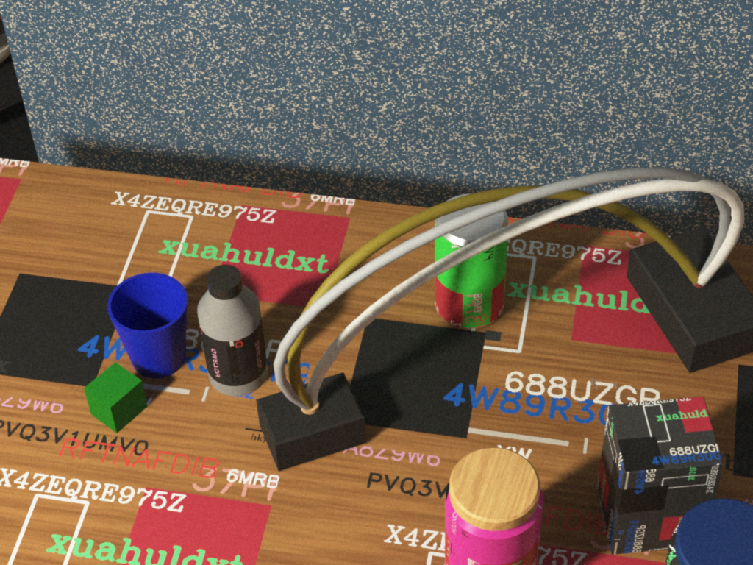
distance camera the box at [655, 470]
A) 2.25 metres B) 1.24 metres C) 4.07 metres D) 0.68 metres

B)

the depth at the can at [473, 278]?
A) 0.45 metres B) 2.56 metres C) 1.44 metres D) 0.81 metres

C)

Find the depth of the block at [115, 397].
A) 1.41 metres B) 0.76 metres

A)

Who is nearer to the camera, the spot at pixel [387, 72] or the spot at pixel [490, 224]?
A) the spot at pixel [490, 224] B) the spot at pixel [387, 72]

A)

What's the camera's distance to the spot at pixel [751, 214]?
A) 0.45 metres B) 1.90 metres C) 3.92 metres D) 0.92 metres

B)

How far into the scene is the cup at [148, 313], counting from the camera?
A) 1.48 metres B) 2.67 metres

A)

